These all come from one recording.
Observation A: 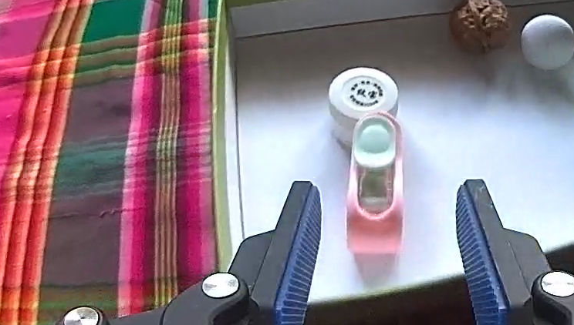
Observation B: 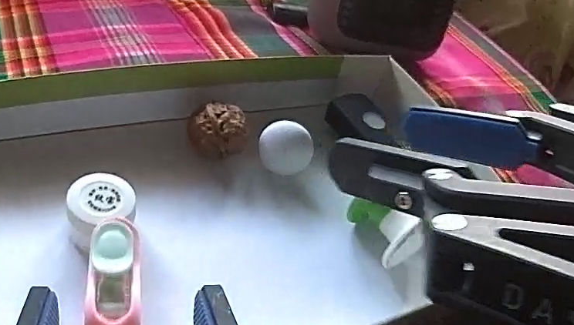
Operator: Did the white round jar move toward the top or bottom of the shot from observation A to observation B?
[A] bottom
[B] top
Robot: [A] bottom
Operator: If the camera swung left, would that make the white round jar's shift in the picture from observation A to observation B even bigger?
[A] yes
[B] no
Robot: [B] no
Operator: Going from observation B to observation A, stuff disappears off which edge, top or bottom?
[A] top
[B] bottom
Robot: [A] top
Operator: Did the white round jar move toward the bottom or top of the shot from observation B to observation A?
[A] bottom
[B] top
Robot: [B] top
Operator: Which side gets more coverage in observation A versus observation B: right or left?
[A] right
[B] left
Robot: [B] left
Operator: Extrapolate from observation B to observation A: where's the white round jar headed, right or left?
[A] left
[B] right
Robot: [B] right
